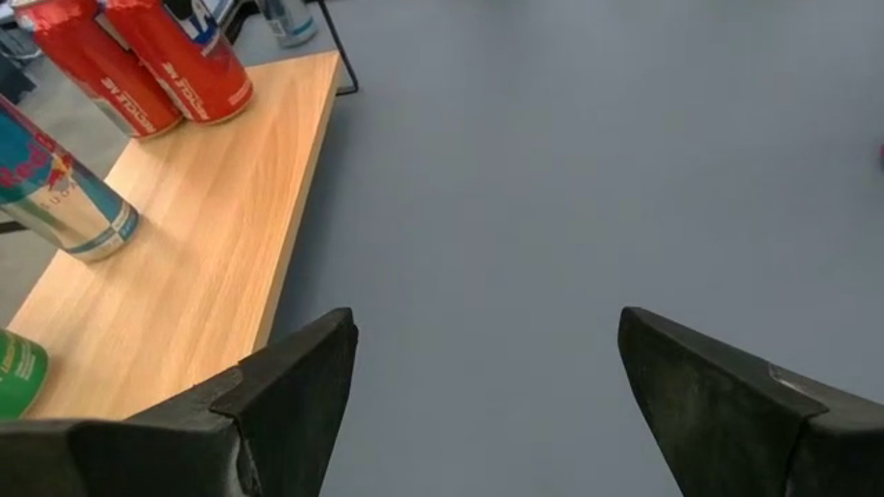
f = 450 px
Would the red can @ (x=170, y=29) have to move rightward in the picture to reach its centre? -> yes
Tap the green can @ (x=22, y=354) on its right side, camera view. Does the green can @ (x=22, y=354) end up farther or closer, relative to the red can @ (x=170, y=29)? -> farther
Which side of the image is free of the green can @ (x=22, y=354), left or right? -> right
